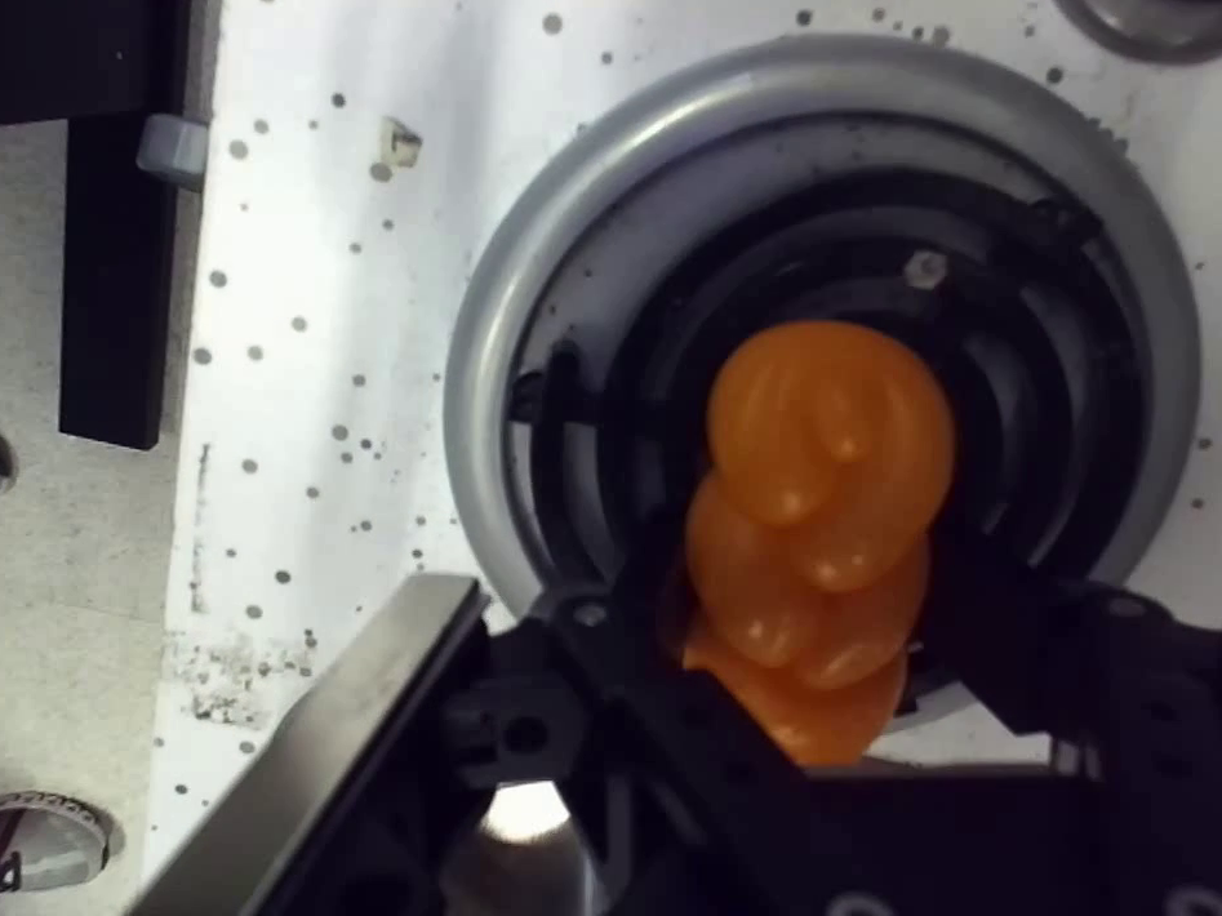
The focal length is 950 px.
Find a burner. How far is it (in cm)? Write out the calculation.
Location: (836, 178)
Edge pixels: (456, 335), (1189, 296)
Apparent span = √((1189 − 456)² + (335 − 296)²) = 734 px
True span ≈ 12.7 cm
Depth = focal length × true span ÷ apparent span = 950 × 12.7 ÷ 734 = 16.4 cm
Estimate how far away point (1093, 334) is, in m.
0.158
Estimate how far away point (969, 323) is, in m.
0.157
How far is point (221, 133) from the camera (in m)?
0.159
